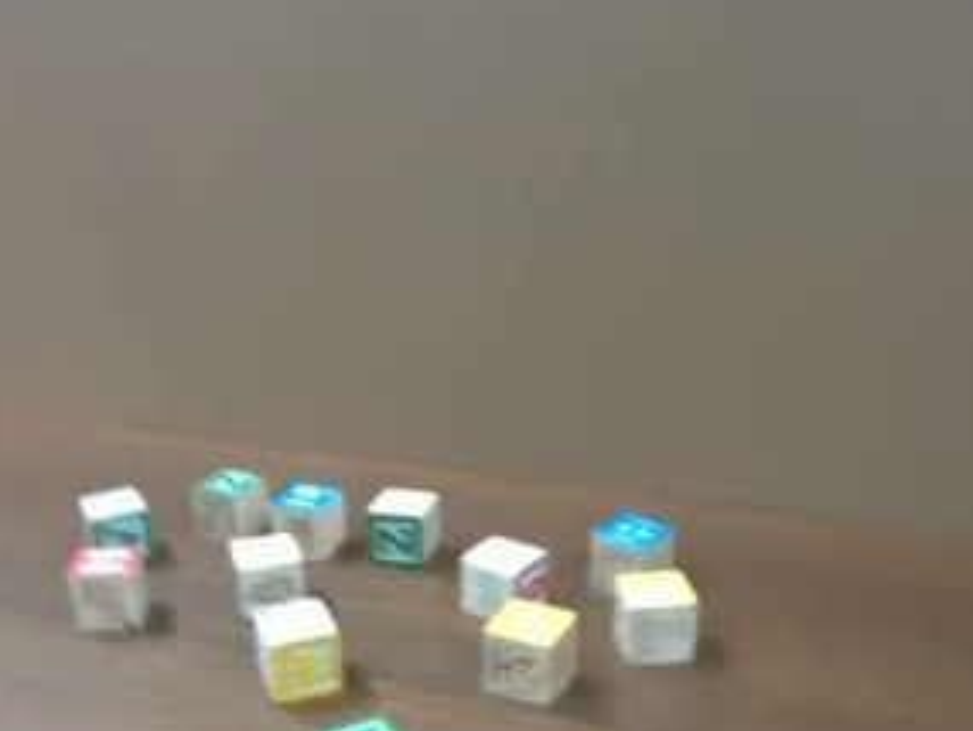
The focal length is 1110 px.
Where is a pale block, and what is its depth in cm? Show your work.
Position in the image: (298, 637)
Endpoints: (290, 601), (307, 699)
Apparent size = √((307 - 290)² + (699 - 601)²) = 99 px
True size ≈ 4.1 cm
Depth = focal length × true size / apparent size = 1110 × 4.1 / 99 = 46.0 cm
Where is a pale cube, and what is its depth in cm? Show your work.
Position in the image: (527, 667)
Endpoints: (529, 602), (529, 701)
Apparent size = 701 - 602 = 99 px
True size ≈ 4.1 cm
Depth = focal length × true size / apparent size = 1110 × 4.1 / 99 = 46.0 cm
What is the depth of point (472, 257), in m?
0.636
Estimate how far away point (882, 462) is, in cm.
59.3
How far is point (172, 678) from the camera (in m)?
0.483
